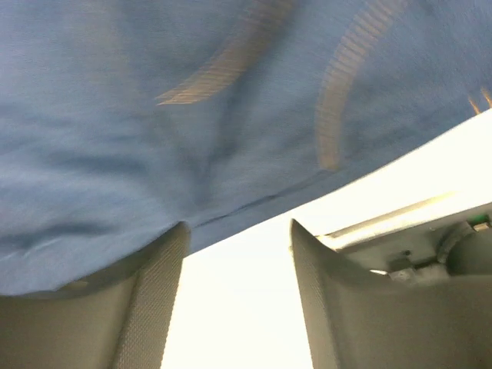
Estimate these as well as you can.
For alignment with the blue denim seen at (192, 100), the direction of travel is left.
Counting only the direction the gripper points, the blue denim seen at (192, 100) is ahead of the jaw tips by 101 mm.
